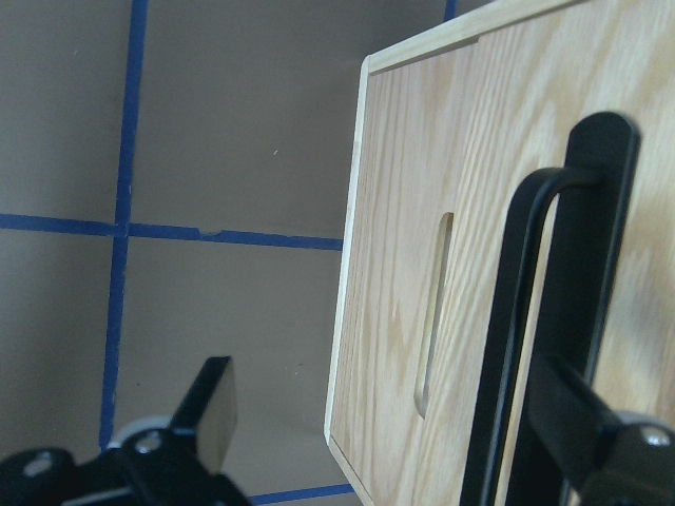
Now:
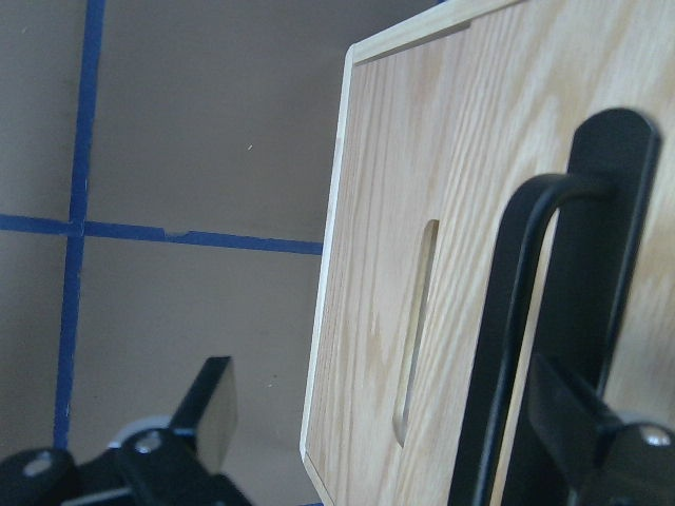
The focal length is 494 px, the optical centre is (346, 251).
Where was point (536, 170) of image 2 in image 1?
[538, 165]
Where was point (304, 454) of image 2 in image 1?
[328, 437]
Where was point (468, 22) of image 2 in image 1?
[476, 37]
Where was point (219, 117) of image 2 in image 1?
[248, 126]
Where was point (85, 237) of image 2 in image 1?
[129, 238]
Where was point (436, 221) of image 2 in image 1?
[450, 214]
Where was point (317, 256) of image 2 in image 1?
[338, 251]
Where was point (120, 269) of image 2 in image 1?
[160, 266]
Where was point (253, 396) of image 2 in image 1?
[281, 383]
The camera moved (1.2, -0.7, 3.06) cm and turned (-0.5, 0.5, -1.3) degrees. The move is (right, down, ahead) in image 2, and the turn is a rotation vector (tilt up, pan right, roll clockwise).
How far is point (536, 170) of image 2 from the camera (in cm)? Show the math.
In image 1: (538, 165)
Lens distortion: small
Corrected for the turn = (538, 165) rotated by (0.5, -0.5, 1.3) degrees = (535, 165)
Shift in y = 165 - 170 = -5 px, too small to triangulate
Estimated depth: about 17.5 cm
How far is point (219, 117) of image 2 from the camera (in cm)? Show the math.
In image 1: (248, 126)
Lens distortion: small
Corrected for the turn = (248, 126) rotated by (0.5, -0.5, 1.3) degrees = (246, 119)
Shift in x = 246 - 219 = 27 px
Pixels from centre = 246 - 346 = -100 px
Depth = (focal length * move right - pixels from centre * move ahead) / shift = (494 * 1.2 - (-100) * 3.06) / 27 = (592.8 - (-306)) / 27 = 898.8 / 27 = 33.3 cm
